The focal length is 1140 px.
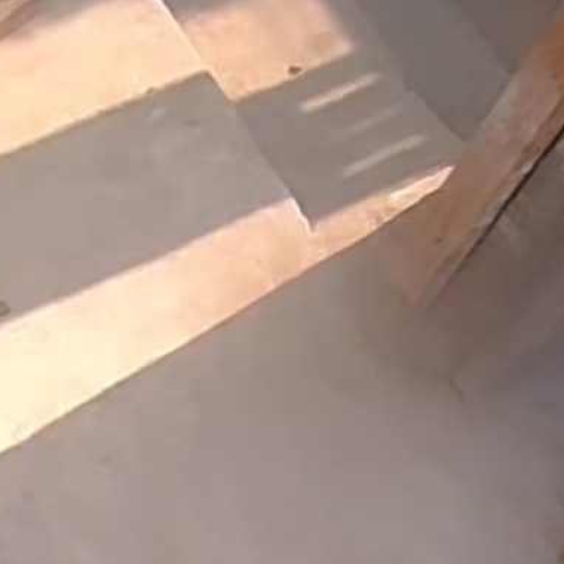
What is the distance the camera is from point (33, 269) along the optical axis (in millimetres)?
1608

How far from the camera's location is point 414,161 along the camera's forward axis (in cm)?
185.6

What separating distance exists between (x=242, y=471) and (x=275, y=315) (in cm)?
23.0

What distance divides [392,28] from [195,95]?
2.616ft

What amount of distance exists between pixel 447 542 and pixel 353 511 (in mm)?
127

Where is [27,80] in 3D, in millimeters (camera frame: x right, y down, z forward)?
(-391, -307, 1761)

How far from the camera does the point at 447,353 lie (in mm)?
1499

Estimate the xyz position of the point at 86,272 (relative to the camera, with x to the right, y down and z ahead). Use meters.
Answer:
(-0.277, -0.014, 1.617)

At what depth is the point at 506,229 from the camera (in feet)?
4.203

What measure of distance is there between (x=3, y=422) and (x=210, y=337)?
1.015 feet

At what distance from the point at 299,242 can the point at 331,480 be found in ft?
1.160

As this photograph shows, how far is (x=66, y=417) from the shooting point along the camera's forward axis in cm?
150.5

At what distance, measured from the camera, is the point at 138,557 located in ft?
4.665

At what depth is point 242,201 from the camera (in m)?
1.685

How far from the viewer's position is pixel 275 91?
1.916 meters

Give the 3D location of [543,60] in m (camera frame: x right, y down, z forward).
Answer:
(0.241, -0.204, 1.122)

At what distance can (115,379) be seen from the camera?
1545mm
